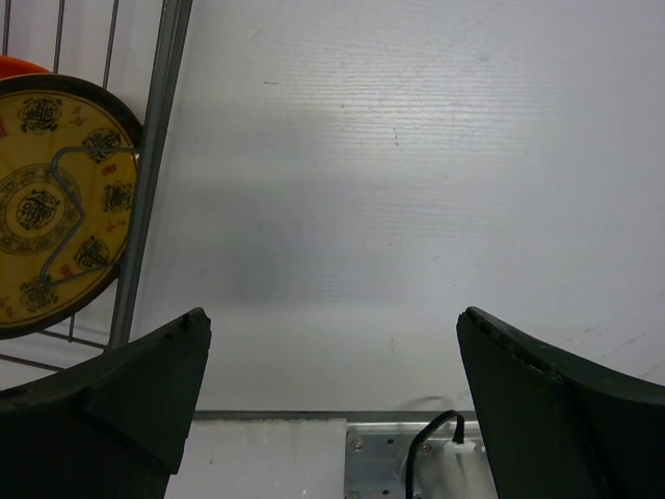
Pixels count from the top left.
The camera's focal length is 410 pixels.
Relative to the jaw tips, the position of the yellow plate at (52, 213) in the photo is higher.
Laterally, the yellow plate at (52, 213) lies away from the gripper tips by 163 mm to the left.
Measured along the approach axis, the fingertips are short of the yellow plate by 94 mm.
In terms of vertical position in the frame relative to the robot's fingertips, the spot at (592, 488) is further down.
